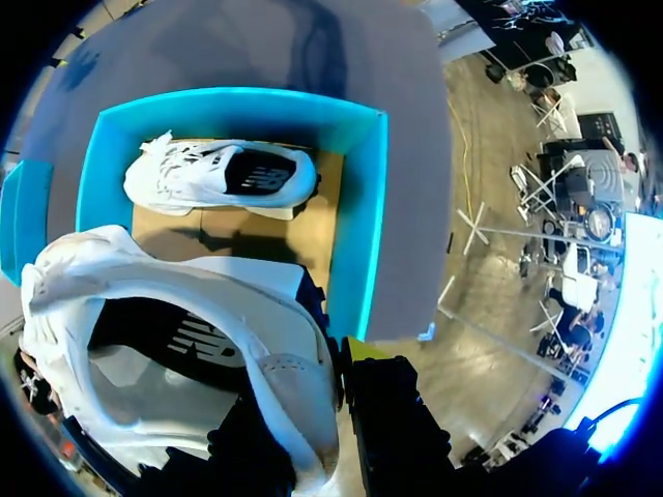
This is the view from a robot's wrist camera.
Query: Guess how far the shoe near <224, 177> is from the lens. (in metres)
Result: 0.187
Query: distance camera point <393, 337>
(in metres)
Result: 0.399
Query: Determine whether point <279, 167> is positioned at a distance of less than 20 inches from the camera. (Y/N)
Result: Y.
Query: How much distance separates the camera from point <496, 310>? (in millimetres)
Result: 1624
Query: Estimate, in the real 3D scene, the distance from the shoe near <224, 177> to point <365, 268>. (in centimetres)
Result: 16.9
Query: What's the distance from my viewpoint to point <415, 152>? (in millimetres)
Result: 361
